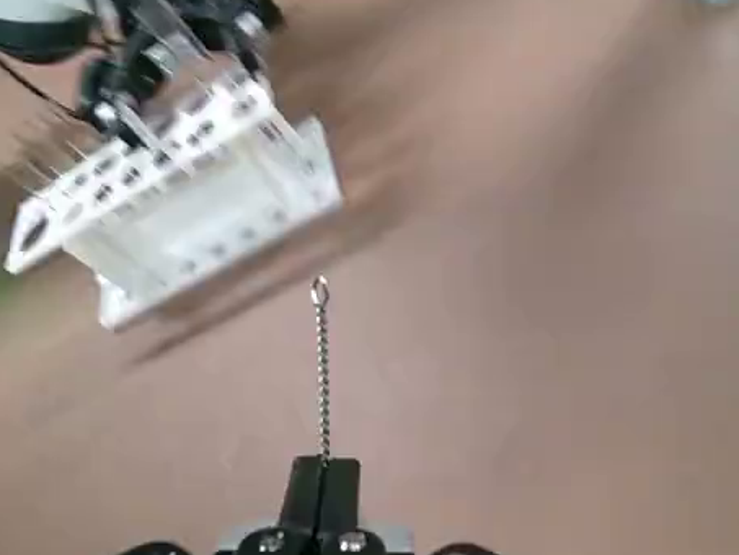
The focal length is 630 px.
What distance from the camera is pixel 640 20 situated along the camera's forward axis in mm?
409

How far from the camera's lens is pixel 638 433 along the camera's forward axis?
0.28 meters

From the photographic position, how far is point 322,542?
11.5cm

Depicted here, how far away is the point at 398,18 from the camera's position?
1.780ft

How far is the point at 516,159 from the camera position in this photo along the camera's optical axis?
0.40 metres

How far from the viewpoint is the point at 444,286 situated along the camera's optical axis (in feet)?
1.22

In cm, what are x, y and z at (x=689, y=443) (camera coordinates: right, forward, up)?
(13.5, 26.8, -7.0)

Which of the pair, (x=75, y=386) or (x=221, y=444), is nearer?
(x=221, y=444)

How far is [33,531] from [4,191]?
47.6 centimetres

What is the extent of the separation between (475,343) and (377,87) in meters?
0.25

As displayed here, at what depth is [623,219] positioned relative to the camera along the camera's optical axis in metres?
0.34

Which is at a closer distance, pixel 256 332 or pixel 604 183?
pixel 604 183

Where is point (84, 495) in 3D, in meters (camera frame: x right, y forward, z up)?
(-0.190, 0.420, -0.145)

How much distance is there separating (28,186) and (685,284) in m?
0.70

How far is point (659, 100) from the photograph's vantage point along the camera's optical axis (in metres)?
0.37

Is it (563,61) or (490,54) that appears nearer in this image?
(563,61)

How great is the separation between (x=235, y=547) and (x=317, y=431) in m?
0.25

